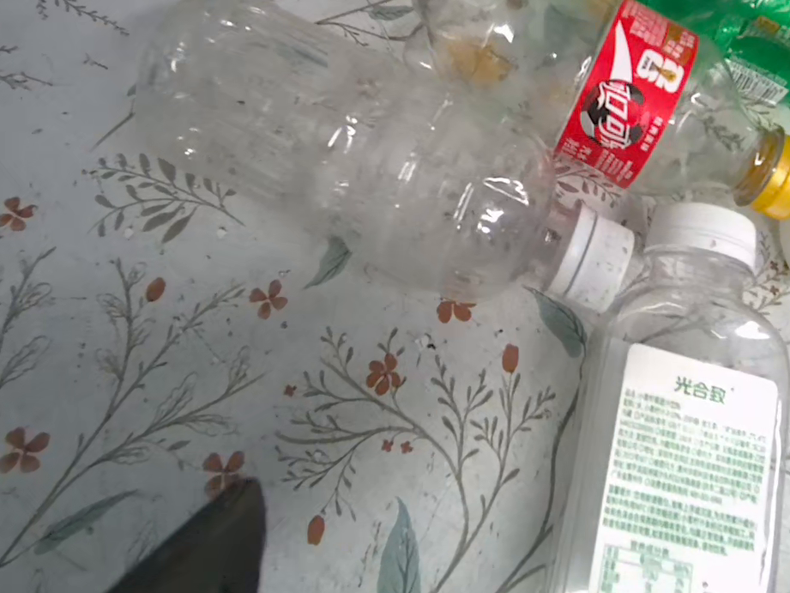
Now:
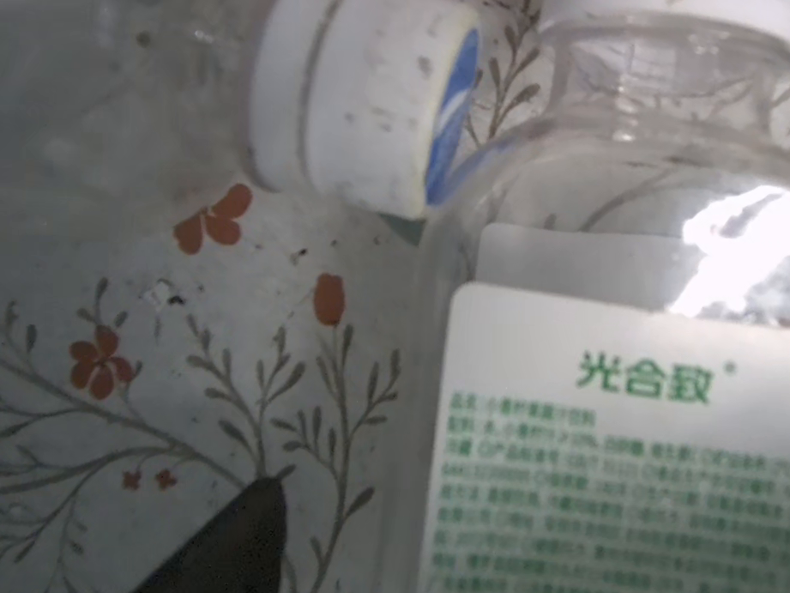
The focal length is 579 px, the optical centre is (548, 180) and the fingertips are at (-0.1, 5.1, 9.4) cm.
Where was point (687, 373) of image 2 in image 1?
[716, 390]
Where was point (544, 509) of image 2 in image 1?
[658, 445]
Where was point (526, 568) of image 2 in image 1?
[650, 472]
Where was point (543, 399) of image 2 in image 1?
[660, 395]
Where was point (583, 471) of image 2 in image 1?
[675, 430]
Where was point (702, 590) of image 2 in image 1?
[721, 490]
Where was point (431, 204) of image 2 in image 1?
[613, 305]
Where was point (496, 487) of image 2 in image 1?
[639, 433]
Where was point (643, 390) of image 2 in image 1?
[699, 395]
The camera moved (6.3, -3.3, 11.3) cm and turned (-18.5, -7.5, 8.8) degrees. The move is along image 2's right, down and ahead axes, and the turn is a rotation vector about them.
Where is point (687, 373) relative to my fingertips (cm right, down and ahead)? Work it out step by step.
Match in image 1: (716, 390)
Lens distortion: small, but non-square pixels can throw off triangulation
Depth ≈ 7.4 cm
Right of the camera ≈ 1.8 cm
Down from the camera ≈ 2.3 cm
From the fingertips = (right, down, depth) − fingertips = (1.8, 2.3, 7.4) − (-0.1, 5.1, 9.4) = (1.9, -2.8, -2.0) cm
Between the fingers? no
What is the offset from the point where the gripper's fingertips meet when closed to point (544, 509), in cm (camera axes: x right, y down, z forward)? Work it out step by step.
Match in image 1: (658, 445)
Lens distortion: small
Corrected for the turn = (658, 445) rotated by (18.5, 7.5, -8.8) degrees = (751, 224)
Parallax in y = 224 − 509 = -285 px
Pixels from centre = 224 − 180 = 44 px
Depth = (focal length × move down − pixels from centre × move ahead) / parallax = (579 × (-3.3) − 44 × 11.3) / (-285) = (-1910.7 − 497.2) / (-285) = -2407.9 / (-285) = 8.4 cm
Right of the camera ≈ -0.1 cm
Down from the camera ≈ 4.5 cm
From the fingertips = (right, down, depth) − fingertips = (-0.1, 4.5, 8.4) − (-0.1, 5.1, 9.4) = (0.0, -0.6, -1.0) cm
Between the fingers? yes
